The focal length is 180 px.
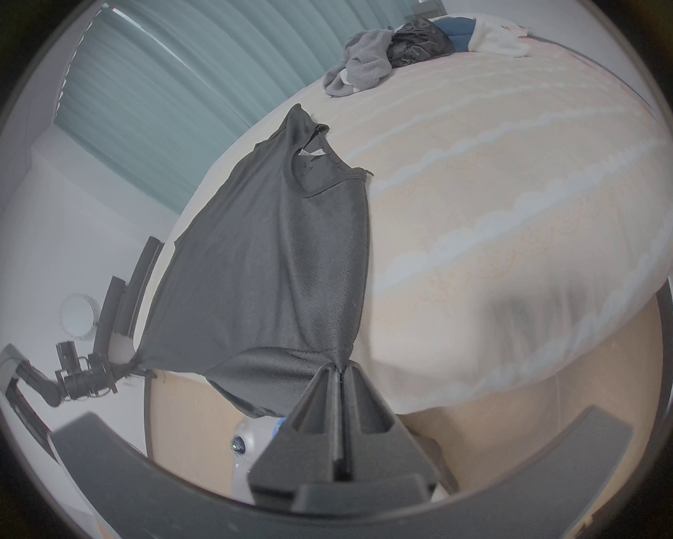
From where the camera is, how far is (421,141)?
0.13 meters

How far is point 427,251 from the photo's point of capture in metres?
0.10

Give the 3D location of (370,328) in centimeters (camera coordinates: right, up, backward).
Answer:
(1.9, -3.2, -9.6)

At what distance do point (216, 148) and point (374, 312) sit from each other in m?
2.07

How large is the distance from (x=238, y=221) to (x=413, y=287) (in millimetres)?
245

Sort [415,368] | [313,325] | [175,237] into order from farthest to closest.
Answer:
1. [175,237]
2. [313,325]
3. [415,368]

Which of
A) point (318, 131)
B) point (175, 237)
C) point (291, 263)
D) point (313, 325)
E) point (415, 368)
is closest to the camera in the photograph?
point (415, 368)

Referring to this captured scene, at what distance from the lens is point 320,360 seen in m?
0.10

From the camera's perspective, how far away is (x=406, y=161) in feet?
0.43

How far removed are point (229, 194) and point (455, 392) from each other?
41.7 cm

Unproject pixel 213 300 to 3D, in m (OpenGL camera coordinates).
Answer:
(-0.151, -0.038, -0.196)

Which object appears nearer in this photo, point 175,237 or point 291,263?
point 291,263

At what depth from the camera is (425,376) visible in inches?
2.99

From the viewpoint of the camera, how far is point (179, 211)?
1926mm

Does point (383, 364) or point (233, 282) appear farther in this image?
point (233, 282)

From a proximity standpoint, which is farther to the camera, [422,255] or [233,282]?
[233,282]

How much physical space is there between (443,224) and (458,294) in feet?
0.14

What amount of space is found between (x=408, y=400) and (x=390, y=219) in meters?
0.11

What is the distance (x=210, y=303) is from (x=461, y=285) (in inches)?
9.91

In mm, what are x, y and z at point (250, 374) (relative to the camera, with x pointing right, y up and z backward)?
(-65, -80, -119)

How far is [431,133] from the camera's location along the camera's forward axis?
131mm

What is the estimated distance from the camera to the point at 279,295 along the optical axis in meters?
0.14

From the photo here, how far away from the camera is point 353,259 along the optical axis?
110 millimetres
